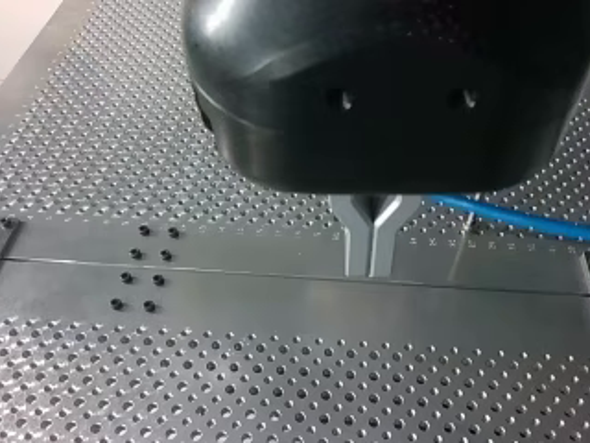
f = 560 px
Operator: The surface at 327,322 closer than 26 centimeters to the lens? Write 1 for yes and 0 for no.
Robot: 0
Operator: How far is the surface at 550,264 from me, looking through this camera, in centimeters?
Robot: 54.5 centimeters
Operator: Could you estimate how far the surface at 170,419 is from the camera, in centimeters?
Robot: 45.2 centimeters
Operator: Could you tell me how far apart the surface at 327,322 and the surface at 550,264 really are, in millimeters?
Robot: 233 millimeters
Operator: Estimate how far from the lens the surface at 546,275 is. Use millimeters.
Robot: 536 millimeters
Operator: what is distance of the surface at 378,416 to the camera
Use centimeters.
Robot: 44.7 centimeters
